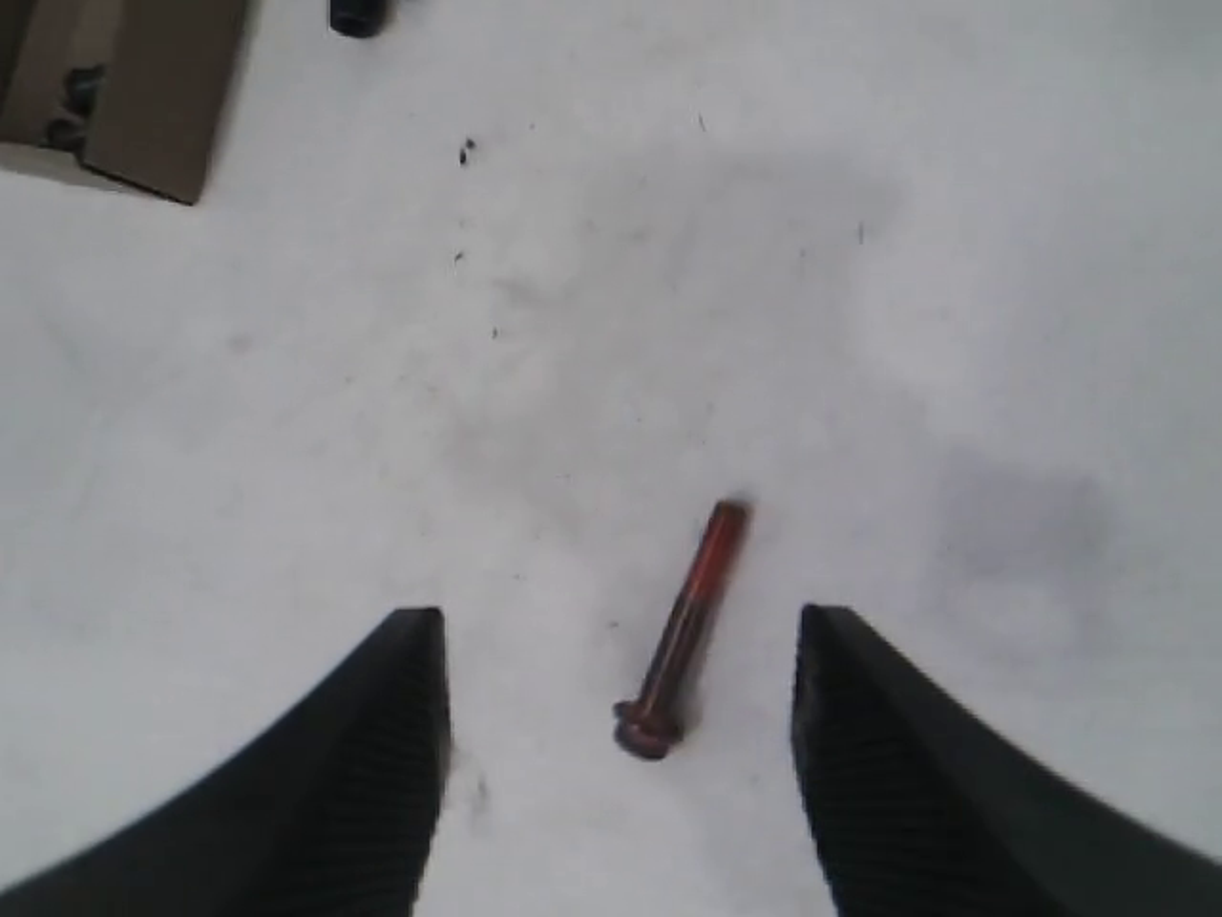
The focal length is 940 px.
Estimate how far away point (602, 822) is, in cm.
26.4
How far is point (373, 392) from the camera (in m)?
0.312
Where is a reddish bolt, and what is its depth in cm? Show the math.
Position in the image: (682, 633)
Opposite edges: (638, 757), (716, 503)
Size in pixels = sqrt((716 - 638)**2 + (757 - 503)**2) = 266 px
Actual size ~ 6.7 cm
Distance from the camera = focal length * actual size / size in pixels = 940 * 6.7 / 266 = 23.7 cm
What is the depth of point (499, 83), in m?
0.302
